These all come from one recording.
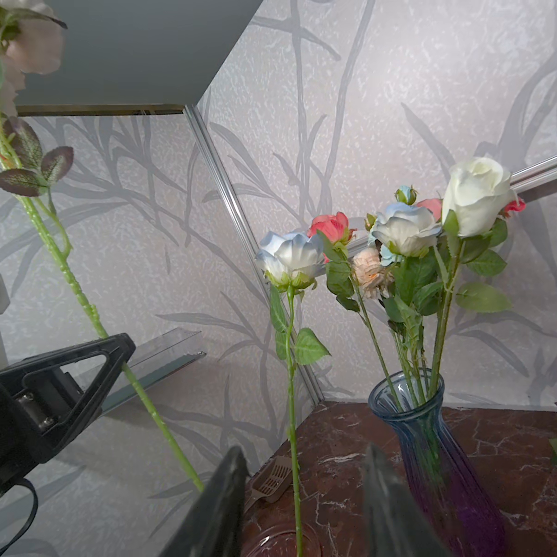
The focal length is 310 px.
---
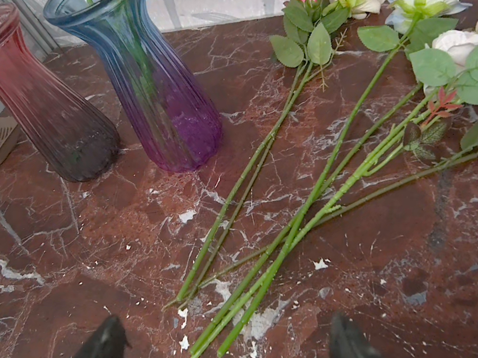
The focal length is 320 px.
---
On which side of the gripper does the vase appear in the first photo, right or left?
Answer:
right
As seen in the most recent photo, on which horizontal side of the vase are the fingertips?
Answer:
right
